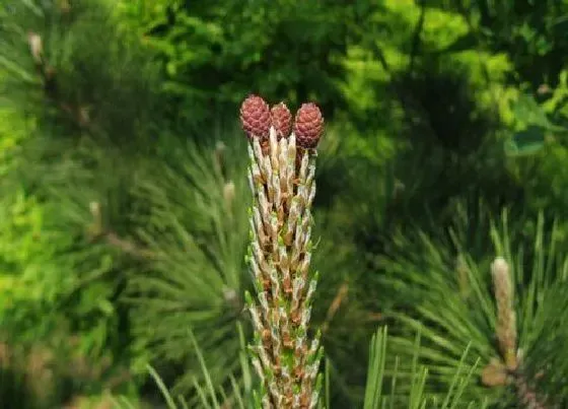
The real-world width of the reddish pine cone seen at x=308, y=125 is close to 0.009 m.
The longest visible dimension of the reddish pine cone seen at x=308, y=125 is 0.014 m.
A ruler laid along the cluster of pine cones would read about 0.025 m.
